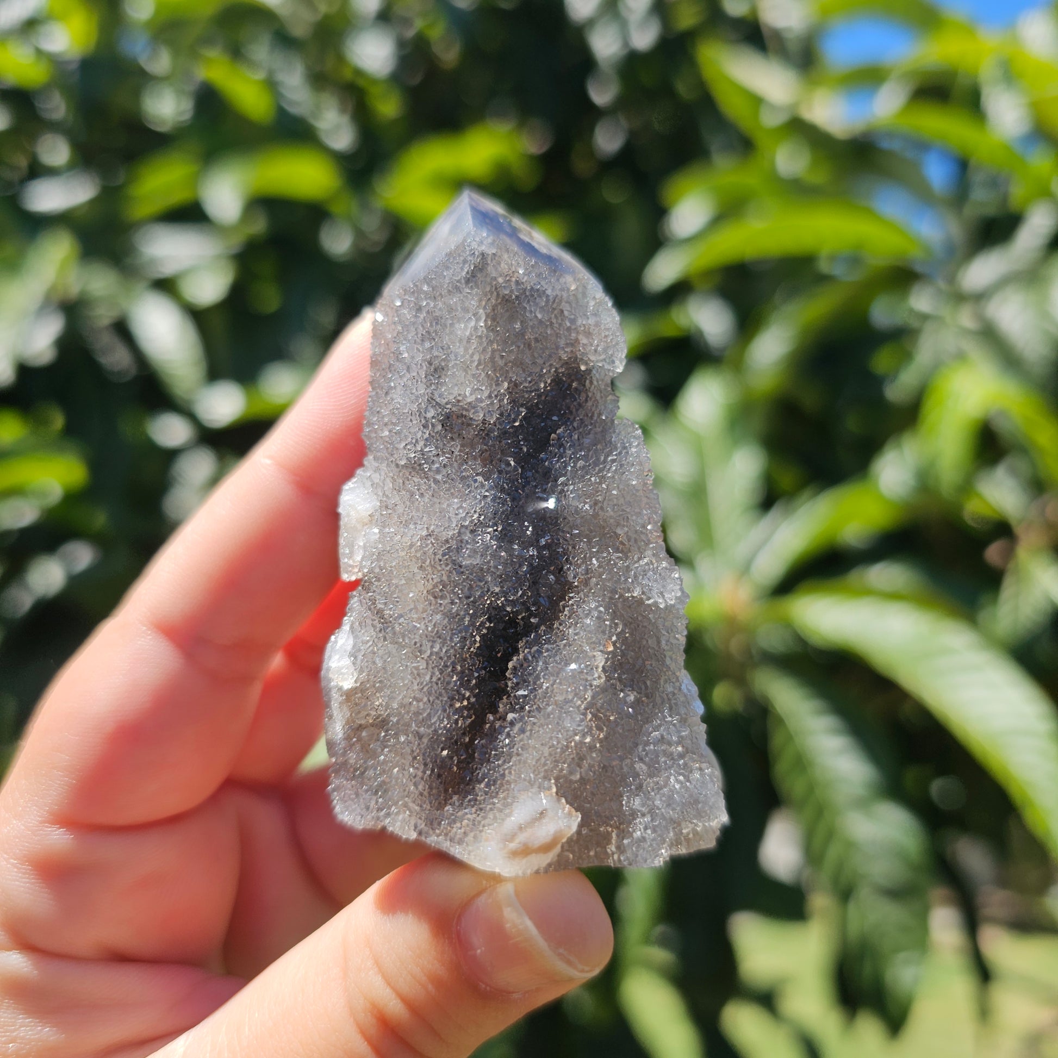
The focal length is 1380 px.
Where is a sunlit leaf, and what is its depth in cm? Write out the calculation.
Position in the image: (852, 842)
Opposite edges: (782, 671), (906, 1017)
Size in pixels = √((906 - 782)² + (1017 - 671)²) = 368 px
Physical size ≈ 15.0 cm
Depth = focal length × physical size / size in pixels = 1380 × 15.0 / 368 = 56.2 cm
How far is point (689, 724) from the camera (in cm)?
42.1
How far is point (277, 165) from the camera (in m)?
0.702
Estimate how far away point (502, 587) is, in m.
0.414
